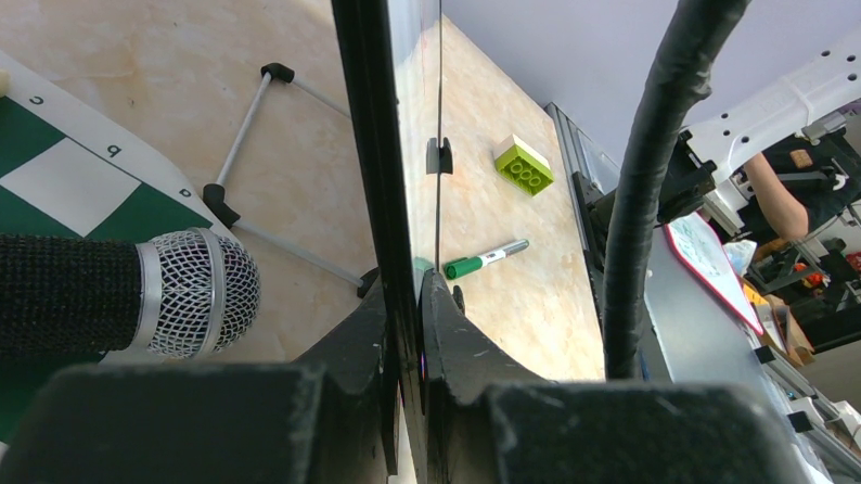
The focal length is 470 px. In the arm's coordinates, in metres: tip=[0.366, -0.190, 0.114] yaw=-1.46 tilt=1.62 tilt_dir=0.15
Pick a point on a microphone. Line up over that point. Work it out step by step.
Microphone: at (45, 296)
Spot straight below the gripper: (270, 394)
Error right in the image: about -0.091 m
Error up in the image: about -0.007 m (measured in the arm's xy plane; from this camera angle, the point appears above the landing spot)
Image right, in the arm's axes = (cos(yaw), sin(yaw)) = (cos(-1.46), sin(-1.46)) = (0.111, -0.994)
Image up, in the arm's axes = (-sin(yaw), cos(yaw)) = (0.994, 0.111)
Move = error right * image right + error up * image up = -0.091 * (0.111, -0.994) + (-0.007) * (0.994, 0.111) = (-0.017, 0.090) m
Goal = tip + move = (0.366, -0.190) + (-0.017, 0.090) = (0.349, -0.100) m
Length of the move = sqrt((-0.017)^2 + 0.090^2) = 0.092 m
Lined up to begin with (within 0.02 m)? 0.092 >= 0.02, so no
